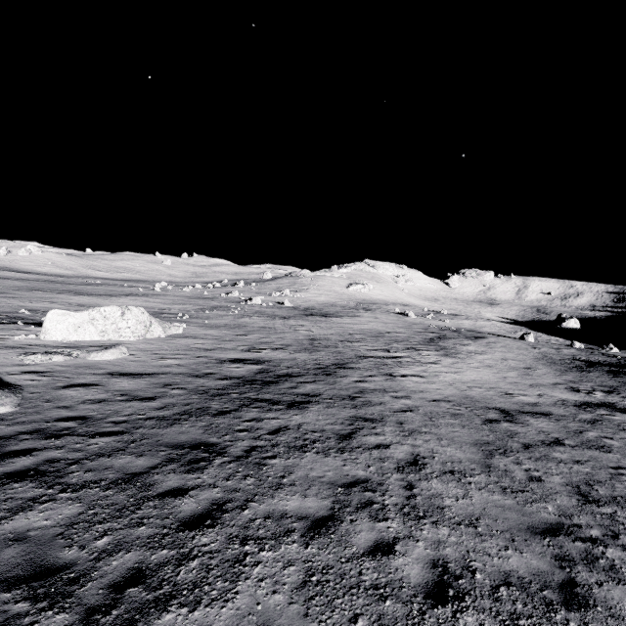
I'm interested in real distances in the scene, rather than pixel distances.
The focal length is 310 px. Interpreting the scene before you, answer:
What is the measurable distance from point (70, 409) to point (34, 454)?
9.24 feet

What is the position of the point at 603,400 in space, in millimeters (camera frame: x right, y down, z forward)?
(16461, 4969, 17766)

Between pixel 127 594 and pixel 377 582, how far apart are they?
354 cm

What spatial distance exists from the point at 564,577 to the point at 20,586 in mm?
8277

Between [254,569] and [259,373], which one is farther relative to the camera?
[259,373]

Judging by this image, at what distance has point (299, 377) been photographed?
645 inches

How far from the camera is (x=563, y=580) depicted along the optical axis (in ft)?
17.1

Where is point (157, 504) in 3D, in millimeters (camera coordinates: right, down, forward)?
(-2964, 3656, 5984)

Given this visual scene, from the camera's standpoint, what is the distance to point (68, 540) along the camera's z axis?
4.97 meters

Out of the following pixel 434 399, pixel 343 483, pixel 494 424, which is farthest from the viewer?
pixel 434 399

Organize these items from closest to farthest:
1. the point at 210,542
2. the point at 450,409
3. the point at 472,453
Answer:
the point at 210,542, the point at 472,453, the point at 450,409

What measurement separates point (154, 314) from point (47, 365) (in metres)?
21.3

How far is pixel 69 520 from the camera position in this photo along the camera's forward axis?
5.37 m

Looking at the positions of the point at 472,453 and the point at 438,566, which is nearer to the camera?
the point at 438,566

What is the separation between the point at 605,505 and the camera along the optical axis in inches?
302

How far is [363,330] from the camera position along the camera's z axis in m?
36.2

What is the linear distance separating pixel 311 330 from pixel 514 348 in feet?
73.0

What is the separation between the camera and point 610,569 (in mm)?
5582

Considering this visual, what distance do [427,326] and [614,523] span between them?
141ft

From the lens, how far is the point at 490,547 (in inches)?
229

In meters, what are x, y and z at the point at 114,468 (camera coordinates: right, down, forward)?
(-4.42, 3.46, 6.98)

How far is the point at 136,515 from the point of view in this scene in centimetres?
563

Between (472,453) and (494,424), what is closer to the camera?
(472,453)
